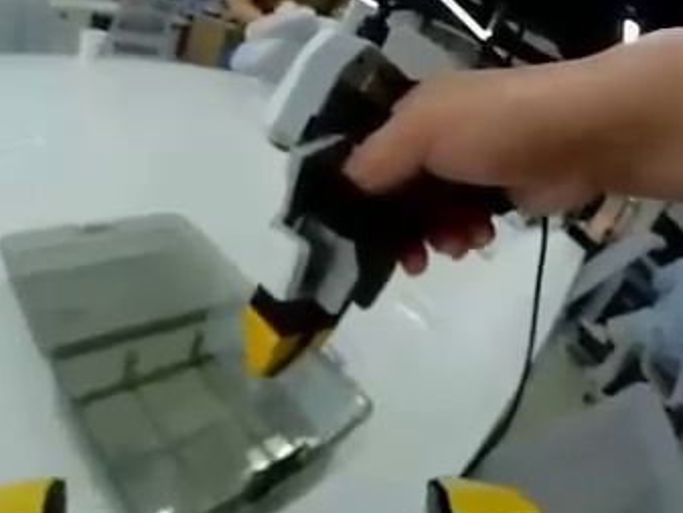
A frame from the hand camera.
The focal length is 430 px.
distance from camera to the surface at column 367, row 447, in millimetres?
I'd say 292 millimetres.
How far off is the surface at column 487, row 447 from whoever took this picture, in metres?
Maybe 0.362 metres.
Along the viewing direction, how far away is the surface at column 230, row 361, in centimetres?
29.7 centimetres from the camera.
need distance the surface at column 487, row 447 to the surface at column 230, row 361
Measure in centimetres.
About 25.2 centimetres.
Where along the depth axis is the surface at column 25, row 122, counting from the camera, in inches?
18.3 inches or so.
